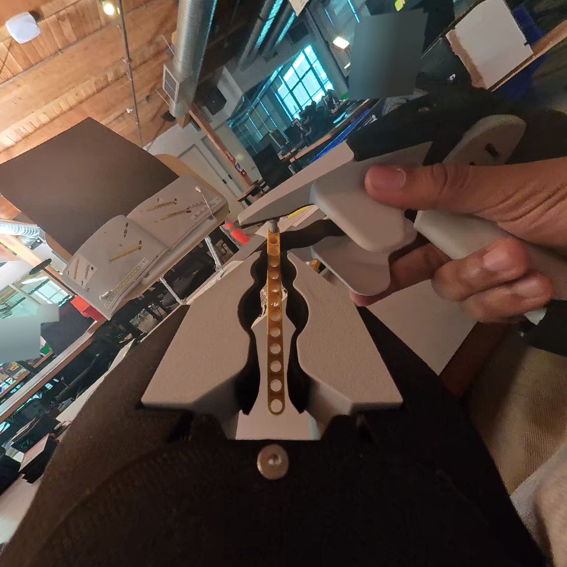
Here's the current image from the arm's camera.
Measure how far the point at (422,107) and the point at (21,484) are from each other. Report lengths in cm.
About 81.0 cm
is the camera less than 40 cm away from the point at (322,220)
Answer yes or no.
Yes
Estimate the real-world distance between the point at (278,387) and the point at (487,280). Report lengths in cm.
About 10.7 cm
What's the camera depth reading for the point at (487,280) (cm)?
About 12.2 cm
